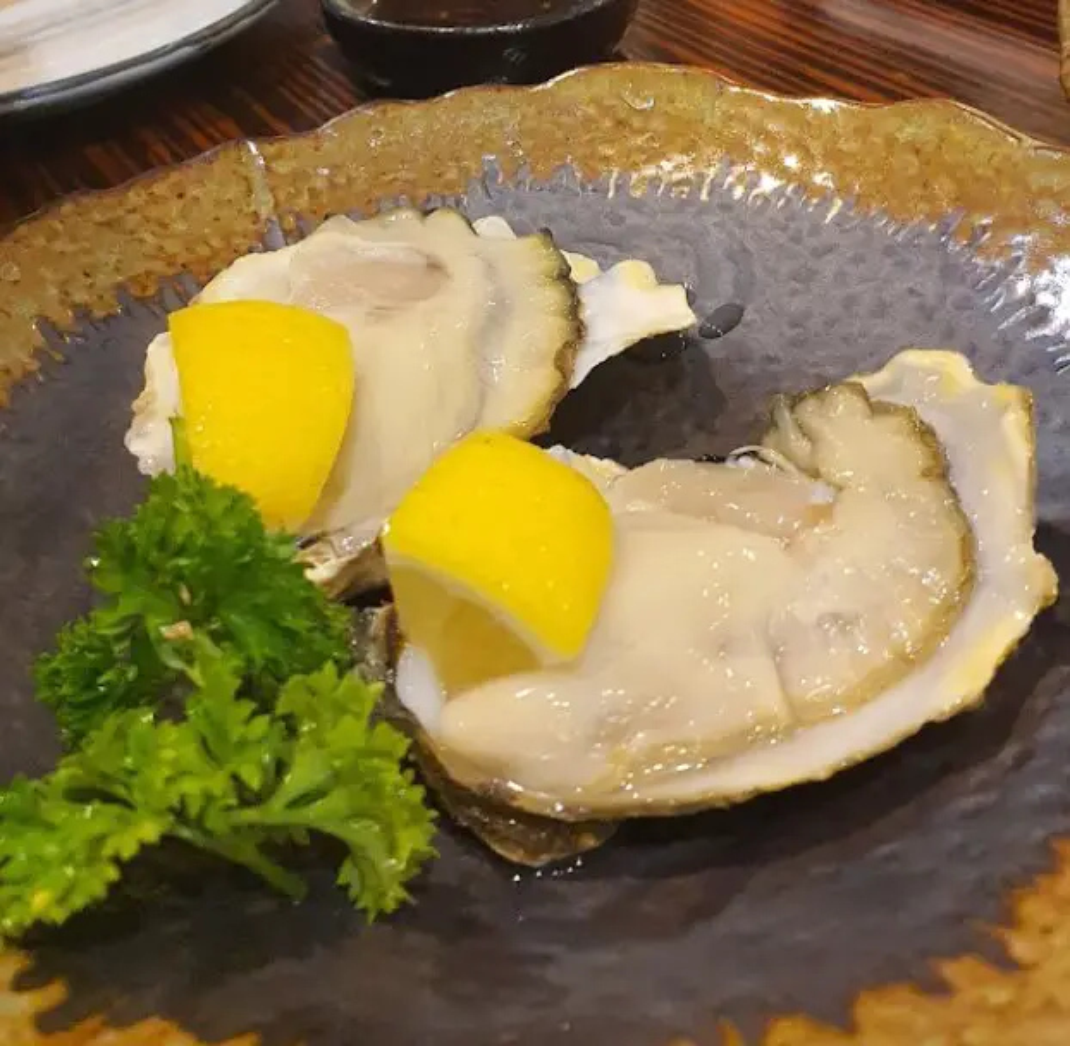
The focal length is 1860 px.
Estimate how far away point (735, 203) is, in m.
0.39
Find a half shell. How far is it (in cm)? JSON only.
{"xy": [773, 608], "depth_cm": 28.4}
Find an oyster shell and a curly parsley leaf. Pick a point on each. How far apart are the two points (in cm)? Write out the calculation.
Oyster shell: pixel (425, 350), depth ≈ 33.4 cm
Curly parsley leaf: pixel (186, 596), depth ≈ 26.6 cm
Gap in the image plane ≈ 5.1 cm
Depth gap = 33.4 - 26.6 = 6.8 cm
Distance = sqrt(gap in the image plane^2 + depth gap^2) = sqrt(5.1^2 + 6.8^2) = 8.5 cm
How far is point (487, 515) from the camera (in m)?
0.27
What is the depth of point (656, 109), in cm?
40.7
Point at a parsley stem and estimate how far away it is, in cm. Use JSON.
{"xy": [248, 861], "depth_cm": 26.0}
